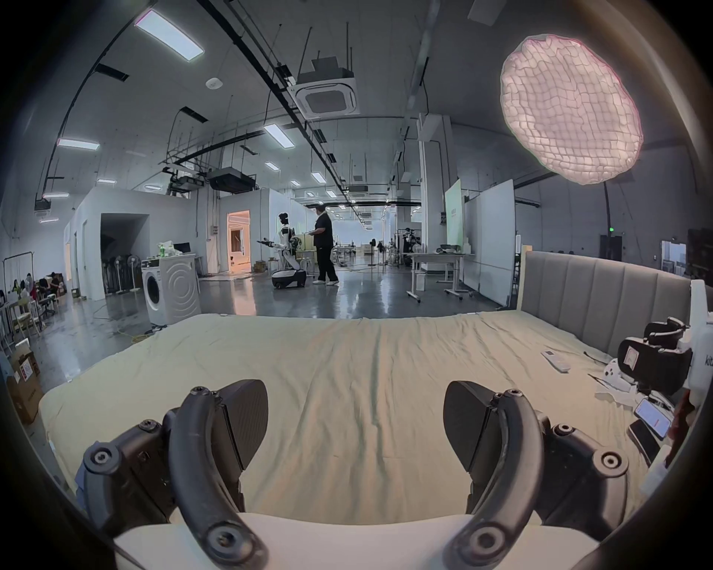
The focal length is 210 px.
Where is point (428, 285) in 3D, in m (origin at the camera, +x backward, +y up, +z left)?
(-4.289, 0.015, -1.510)

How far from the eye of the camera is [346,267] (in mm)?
6777

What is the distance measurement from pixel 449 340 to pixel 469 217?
3704mm

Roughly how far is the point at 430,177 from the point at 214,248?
7.400 meters

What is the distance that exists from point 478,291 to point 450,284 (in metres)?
1.131

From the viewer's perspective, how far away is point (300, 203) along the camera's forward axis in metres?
7.388

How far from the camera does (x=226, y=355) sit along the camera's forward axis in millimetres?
630

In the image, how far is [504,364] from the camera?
1.731 feet

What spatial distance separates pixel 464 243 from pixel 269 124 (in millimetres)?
4397

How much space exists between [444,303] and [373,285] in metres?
1.685

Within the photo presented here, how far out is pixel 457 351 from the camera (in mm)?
654

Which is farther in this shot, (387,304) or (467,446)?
(387,304)

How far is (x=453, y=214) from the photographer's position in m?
3.861

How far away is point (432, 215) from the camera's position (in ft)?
17.852

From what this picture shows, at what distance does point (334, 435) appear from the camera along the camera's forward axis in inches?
13.48

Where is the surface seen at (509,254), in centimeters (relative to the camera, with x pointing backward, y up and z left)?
(-229.6, 41.4, -200.5)

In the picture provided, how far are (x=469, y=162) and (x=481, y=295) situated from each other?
17.786 feet

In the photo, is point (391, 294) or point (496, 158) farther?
point (496, 158)

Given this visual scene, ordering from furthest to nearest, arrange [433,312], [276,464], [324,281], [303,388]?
[324,281], [433,312], [303,388], [276,464]

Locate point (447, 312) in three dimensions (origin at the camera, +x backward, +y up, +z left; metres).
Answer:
(-2.540, -0.343, -1.162)

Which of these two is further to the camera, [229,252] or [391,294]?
[229,252]

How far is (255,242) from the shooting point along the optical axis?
21.631 feet

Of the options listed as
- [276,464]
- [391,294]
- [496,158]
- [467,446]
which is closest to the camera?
[467,446]
